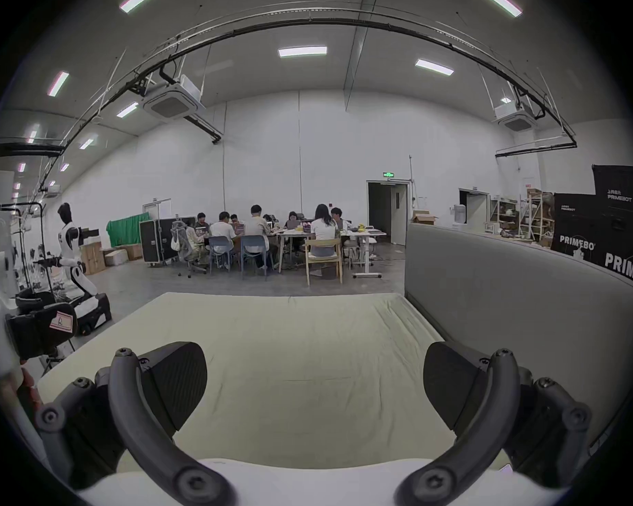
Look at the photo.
How far away does the surface at (333, 200) sit from the point where this was shot (m)? Digits only.
Answer: 5.88
How far away does the surface at (233, 346) sit from the point where this was shot (m)? Digits only.
Answer: 0.79
How far away does the surface at (227, 224) sit from the point where this was shot (m)? Digits only.
Answer: 3.44
How far away does the surface at (315, 240) sit from the point where this was shot (m)? Digits only.
Answer: 2.84
How far away does the surface at (361, 210) sit from the point where this was shot (m)? Digits only.
Answer: 5.95
